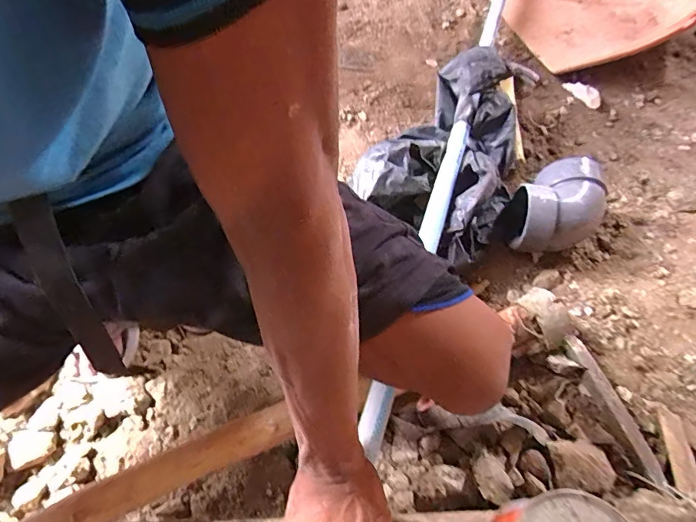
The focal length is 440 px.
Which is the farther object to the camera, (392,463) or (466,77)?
(466,77)

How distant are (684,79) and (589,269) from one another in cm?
57.9

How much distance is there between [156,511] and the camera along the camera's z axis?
0.452m

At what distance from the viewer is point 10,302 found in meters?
0.320

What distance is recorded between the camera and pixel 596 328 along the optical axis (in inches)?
22.91

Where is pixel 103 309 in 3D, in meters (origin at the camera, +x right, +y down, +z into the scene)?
(-0.191, 0.038, 0.340)

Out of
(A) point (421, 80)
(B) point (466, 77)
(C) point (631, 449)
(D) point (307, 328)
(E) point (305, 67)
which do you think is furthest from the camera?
(A) point (421, 80)

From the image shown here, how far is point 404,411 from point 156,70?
443 millimetres

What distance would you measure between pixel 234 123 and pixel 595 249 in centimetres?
64.4

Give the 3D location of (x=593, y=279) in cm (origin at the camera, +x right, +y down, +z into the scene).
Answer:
(35.4, 2.7, 62.7)

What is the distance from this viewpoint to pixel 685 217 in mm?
707

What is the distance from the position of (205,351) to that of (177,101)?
430 mm

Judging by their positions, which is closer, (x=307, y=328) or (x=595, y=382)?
(x=307, y=328)

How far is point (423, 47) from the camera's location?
3.036 ft

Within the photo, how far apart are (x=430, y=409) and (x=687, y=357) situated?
0.345 m

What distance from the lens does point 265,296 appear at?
0.793 ft

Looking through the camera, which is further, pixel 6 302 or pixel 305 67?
pixel 6 302

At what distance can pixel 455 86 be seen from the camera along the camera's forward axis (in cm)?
70.7

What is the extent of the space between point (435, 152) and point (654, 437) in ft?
1.481

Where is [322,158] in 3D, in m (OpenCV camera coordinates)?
(-0.012, -0.049, 0.208)

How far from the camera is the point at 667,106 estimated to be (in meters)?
0.816

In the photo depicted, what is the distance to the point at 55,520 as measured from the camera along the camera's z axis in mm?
366

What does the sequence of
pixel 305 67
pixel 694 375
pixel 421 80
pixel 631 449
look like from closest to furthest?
1. pixel 305 67
2. pixel 631 449
3. pixel 694 375
4. pixel 421 80
